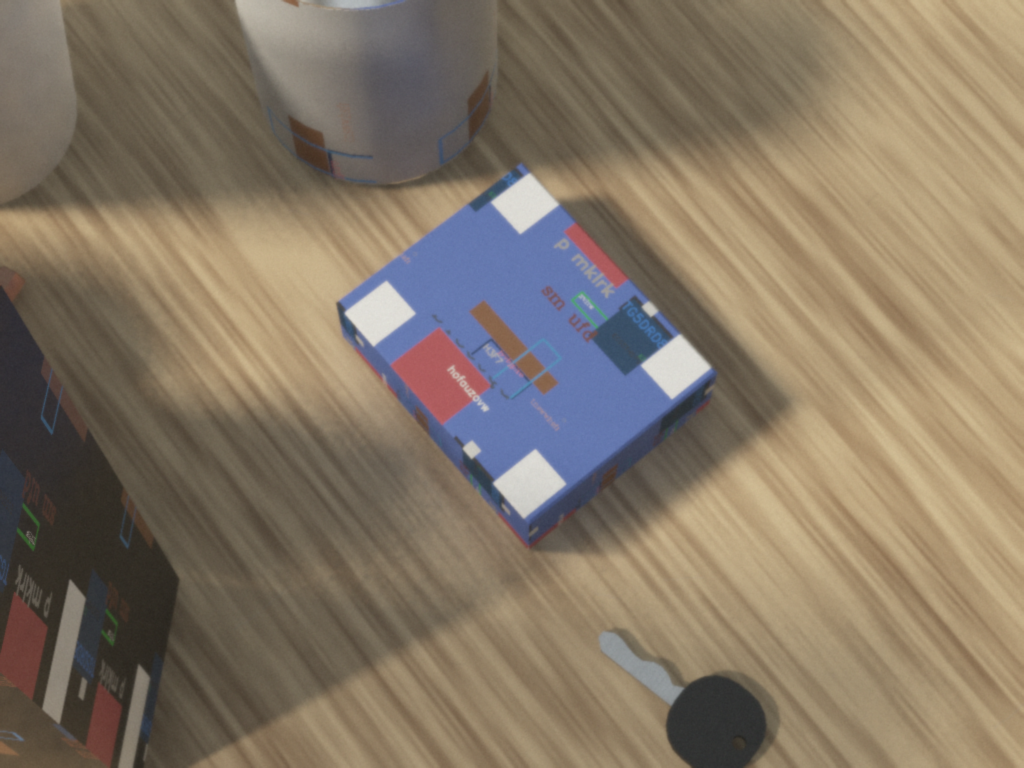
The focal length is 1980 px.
Prompt: What is the depth value of the box at (526, 354)? A rough figure will do. Tell me briefly.
Response: It's about 56 cm away.

Prompt: Estimate the distance between the camera and the key at (698, 711). A rough figure will do. Tell me briefly.
Response: Close to 55 cm.

Prompt: What depth would a depth sensor at the camera report for point (204, 297)? A rough figure will do. Tell me briefly.
Response: Around 59 cm.

Prompt: Is the separation between point (68, 0) and the camera under 40 cm? True or false?
Response: false

Prompt: depth from camera for point (340, 118)
A rough figure will do. Tell me briefly.
Response: The depth is 56 cm.

Prompt: Along the viewing direction, how far away is point (870, 283)? A rough figure will do. Tell me briefly.
Response: 59 cm, roughly.

Prompt: Now find how far the key at (698, 711) is from the box at (526, 354). A rough figure will do. Tell me briefly.
Response: Just about 11 cm.

Prompt: What's the depth of point (506, 198) in this frame? A rough figure will do. Tell me briefly.
Response: 57 cm.

